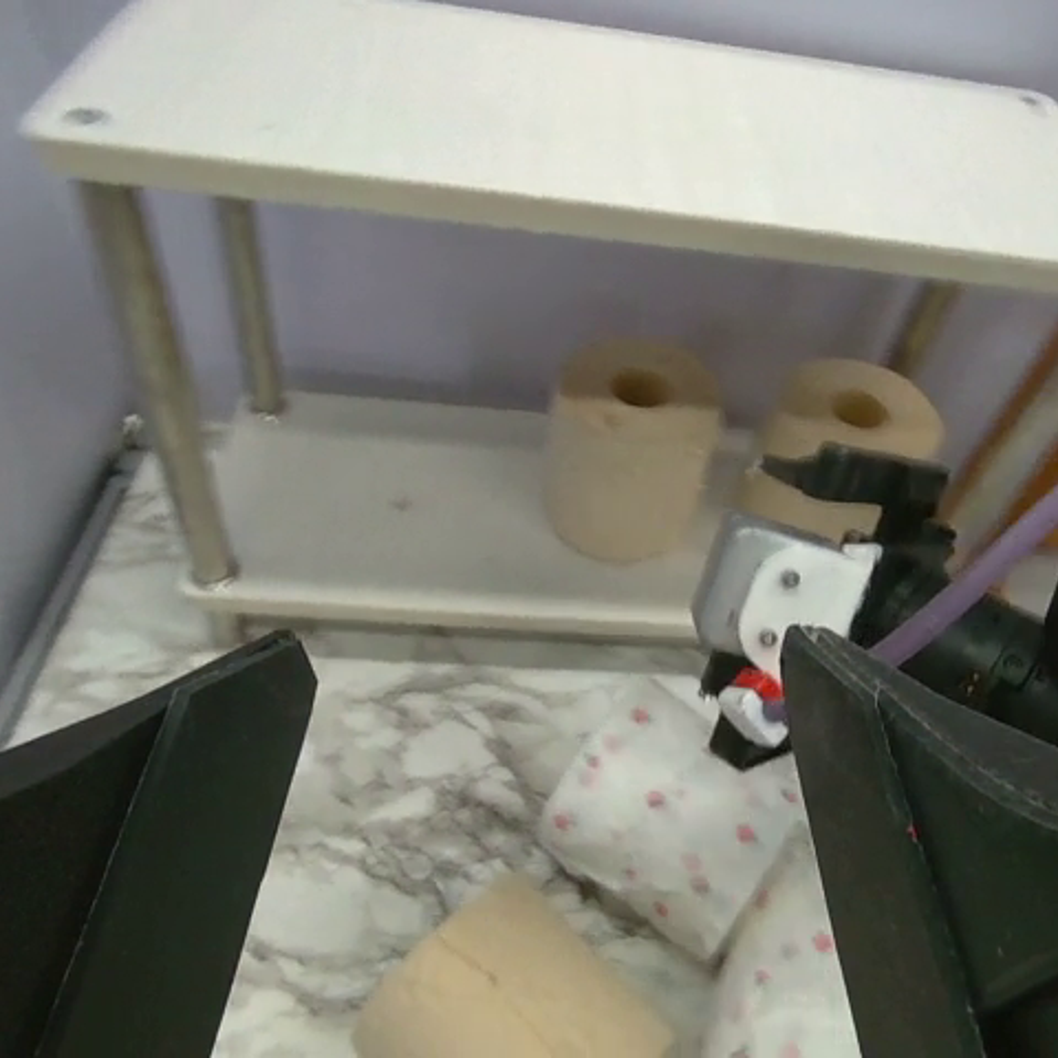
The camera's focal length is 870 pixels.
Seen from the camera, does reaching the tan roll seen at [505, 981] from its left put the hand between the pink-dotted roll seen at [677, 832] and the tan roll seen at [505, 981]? no
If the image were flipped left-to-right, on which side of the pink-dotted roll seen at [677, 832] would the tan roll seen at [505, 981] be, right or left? right
